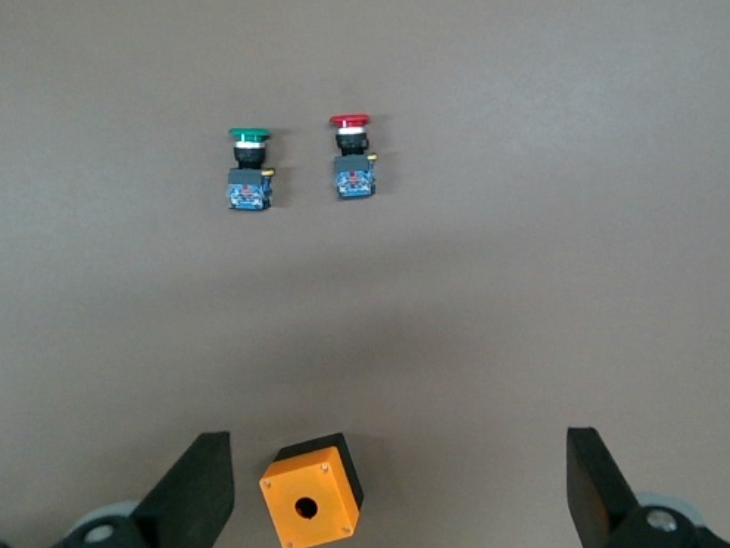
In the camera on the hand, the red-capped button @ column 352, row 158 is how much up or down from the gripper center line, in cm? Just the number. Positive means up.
8.5

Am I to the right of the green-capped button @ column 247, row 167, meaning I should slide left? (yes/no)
Yes

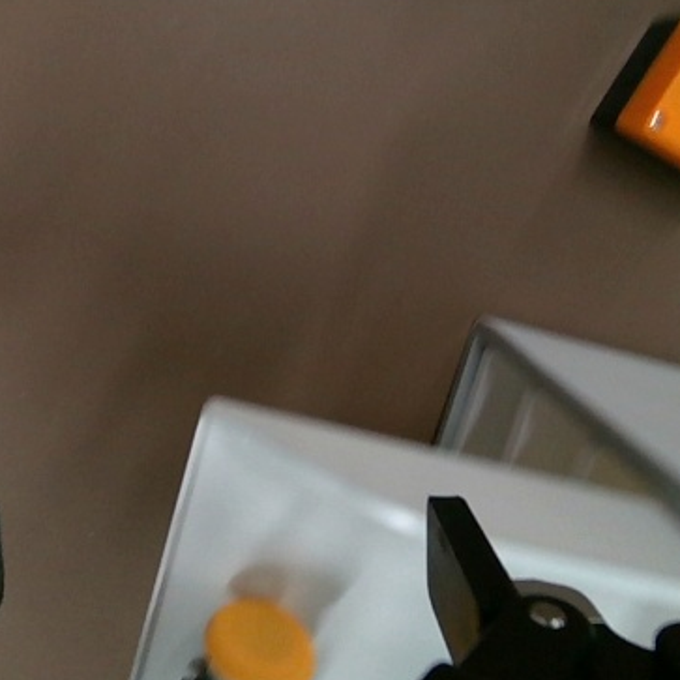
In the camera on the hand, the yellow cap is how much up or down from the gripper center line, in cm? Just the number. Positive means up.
-8.0

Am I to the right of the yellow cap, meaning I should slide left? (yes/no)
No

